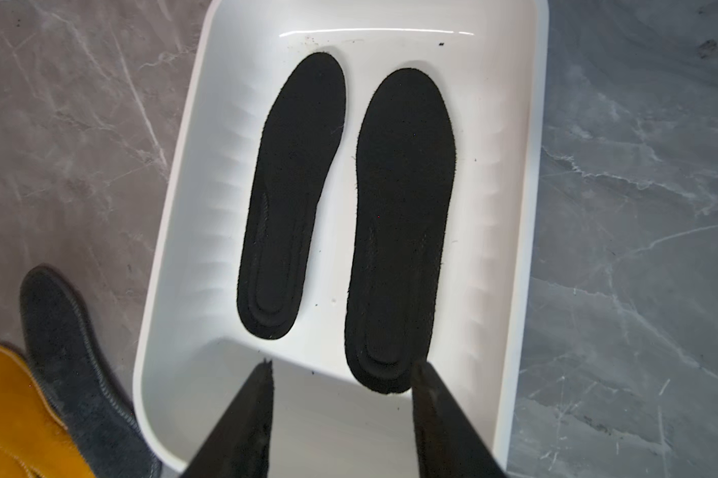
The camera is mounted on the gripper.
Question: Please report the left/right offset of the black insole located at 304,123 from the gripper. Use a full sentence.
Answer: The off-center distance of the black insole located at 304,123 from the gripper centerline is 1.5 in to the left.

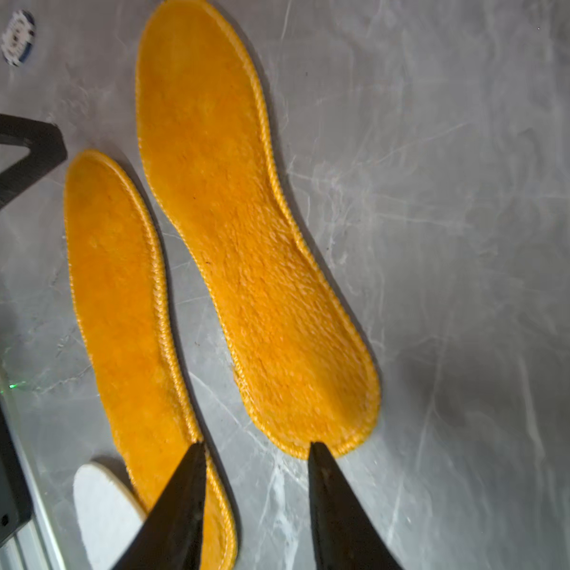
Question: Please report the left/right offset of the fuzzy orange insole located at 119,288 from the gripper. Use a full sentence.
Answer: The off-center distance of the fuzzy orange insole located at 119,288 from the gripper centerline is 3.3 in to the left.

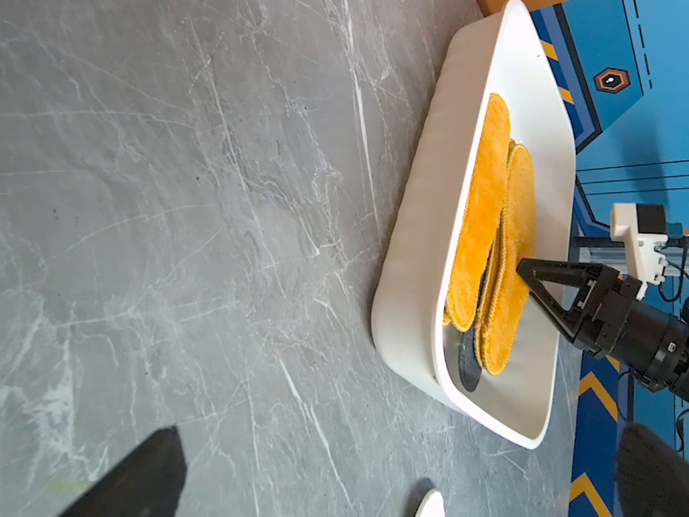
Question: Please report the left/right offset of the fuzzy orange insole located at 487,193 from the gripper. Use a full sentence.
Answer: The off-center distance of the fuzzy orange insole located at 487,193 from the gripper centerline is 3.0 in to the right.

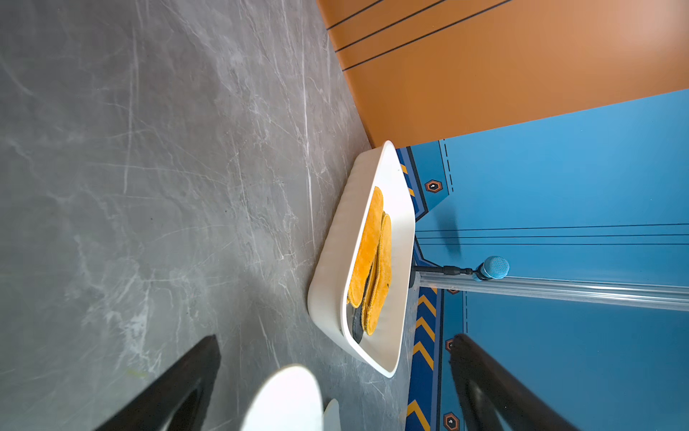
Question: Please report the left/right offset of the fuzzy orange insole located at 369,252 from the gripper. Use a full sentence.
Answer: The off-center distance of the fuzzy orange insole located at 369,252 from the gripper centerline is 2.1 in to the right.

